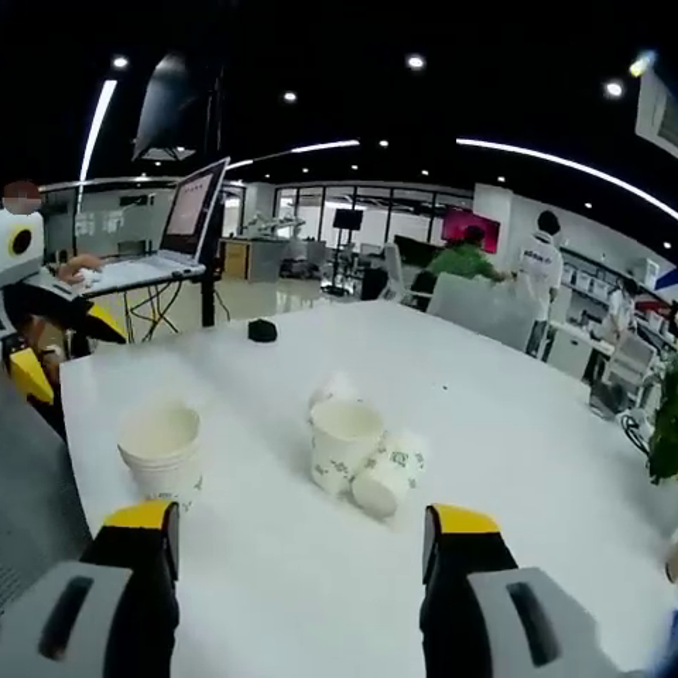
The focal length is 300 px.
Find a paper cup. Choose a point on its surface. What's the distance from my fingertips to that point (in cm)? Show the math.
Where the fingertips would meet: pixel (323, 485), depth ≈ 12.8 cm
Paper cup: pixel (346, 427), depth ≈ 28.4 cm
Forward = object depth - fingertip depth = 28.4 - 12.8 = 15.6 cm
Right of the fingertips ≈ 3.6 cm
Down from the fingertips ≈ 0.7 cm
Distance = √(forward² + right² + down²) = √(15.6² + 3.6² + 0.7²) = 16.0 cm
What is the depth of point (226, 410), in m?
0.418
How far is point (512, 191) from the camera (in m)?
3.195
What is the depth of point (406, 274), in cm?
208.0
